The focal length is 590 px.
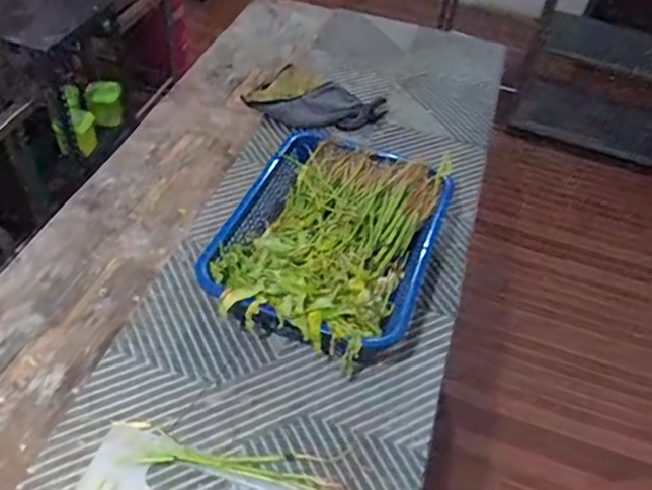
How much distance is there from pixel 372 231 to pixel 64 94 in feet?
3.59

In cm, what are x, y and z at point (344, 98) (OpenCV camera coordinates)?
(3.5, -27.1, 108.9)

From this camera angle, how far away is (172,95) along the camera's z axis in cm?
109.4

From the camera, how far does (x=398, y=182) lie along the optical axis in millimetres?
860

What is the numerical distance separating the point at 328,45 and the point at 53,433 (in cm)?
96.6

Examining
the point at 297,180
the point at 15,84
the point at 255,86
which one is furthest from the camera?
the point at 15,84

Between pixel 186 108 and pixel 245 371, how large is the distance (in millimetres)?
571

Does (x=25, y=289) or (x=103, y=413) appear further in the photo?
(x=25, y=289)

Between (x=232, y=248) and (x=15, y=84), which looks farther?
(x=15, y=84)

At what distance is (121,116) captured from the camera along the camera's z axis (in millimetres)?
1801

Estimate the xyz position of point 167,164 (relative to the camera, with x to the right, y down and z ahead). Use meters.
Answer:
(-0.260, -0.132, 0.964)

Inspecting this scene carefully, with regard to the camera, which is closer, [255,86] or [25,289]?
[25,289]

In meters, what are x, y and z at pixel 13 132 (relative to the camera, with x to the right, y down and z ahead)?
(-0.781, -0.282, 1.469)

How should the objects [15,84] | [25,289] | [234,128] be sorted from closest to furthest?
[25,289] < [234,128] < [15,84]

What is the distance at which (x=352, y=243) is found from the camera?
80.9 cm

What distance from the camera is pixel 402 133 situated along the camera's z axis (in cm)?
106.7

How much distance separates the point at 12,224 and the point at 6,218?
22 millimetres

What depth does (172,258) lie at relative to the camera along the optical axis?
826 mm

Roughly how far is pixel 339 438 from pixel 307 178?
380mm

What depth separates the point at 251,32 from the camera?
1.37 metres

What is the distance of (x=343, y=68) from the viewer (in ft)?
3.90

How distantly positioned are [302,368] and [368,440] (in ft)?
0.39

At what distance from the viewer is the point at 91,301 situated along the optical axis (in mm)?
766
